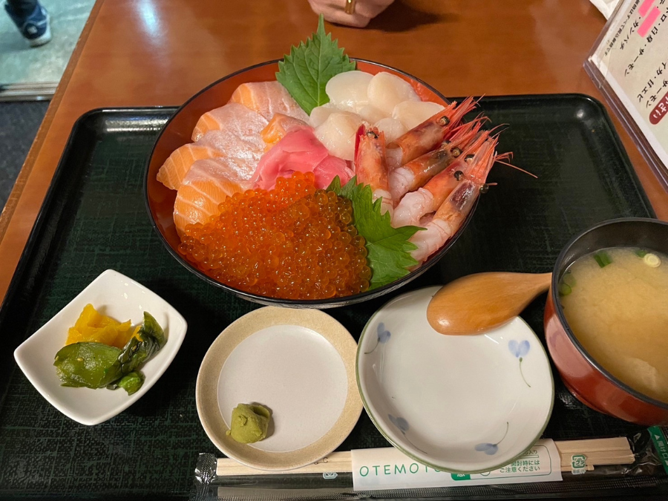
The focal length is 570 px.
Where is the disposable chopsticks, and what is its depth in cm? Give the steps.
Pixel: (566, 452)
Endpoints: (216, 470), (632, 452)
Apparent size = sqrt((632 - 216)^2 + (470 - 452)^2) = 416 px
Real size: about 19.9 cm
Distance = focal length * real size / apparent size = 570 * 19.9 / 416 = 27.3 cm
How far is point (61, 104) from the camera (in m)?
0.44
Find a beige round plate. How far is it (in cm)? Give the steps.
Pixel: (282, 385)
Endpoints: (202, 425), (356, 348)
Apparent size = sqrt((356 - 202)^2 + (425 - 348)^2) = 172 px
Real size: about 8.8 cm
Distance = focal length * real size / apparent size = 570 * 8.8 / 172 = 29.2 cm
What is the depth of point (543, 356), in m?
0.28
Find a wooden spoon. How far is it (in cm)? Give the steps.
Pixel: (483, 301)
Endpoints: (427, 319), (551, 277)
Apparent size = sqrt((551 - 427)^2 + (319 - 277)^2) = 131 px
Real size: about 6.8 cm
Distance = focal length * real size / apparent size = 570 * 6.8 / 131 = 29.6 cm
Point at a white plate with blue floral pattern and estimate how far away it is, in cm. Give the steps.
Pixel: (453, 387)
Endpoints: (358, 349), (546, 424)
Apparent size = sqrt((546 - 358)^2 + (424 - 349)^2) = 202 px
Real size: about 10.1 cm
Distance = focal length * real size / apparent size = 570 * 10.1 / 202 = 28.5 cm
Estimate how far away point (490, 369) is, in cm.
29.1
